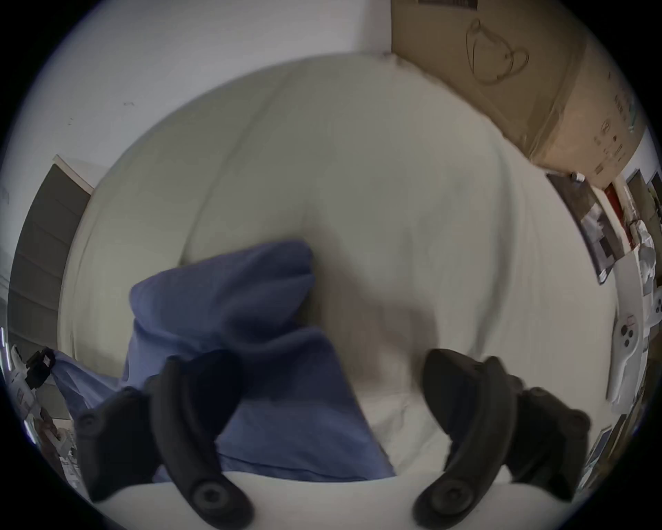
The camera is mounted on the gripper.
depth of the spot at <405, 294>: 0.10 m
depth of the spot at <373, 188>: 0.12 m
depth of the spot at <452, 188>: 0.12 m
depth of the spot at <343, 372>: 0.09 m
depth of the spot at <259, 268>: 0.10 m
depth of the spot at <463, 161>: 0.13 m
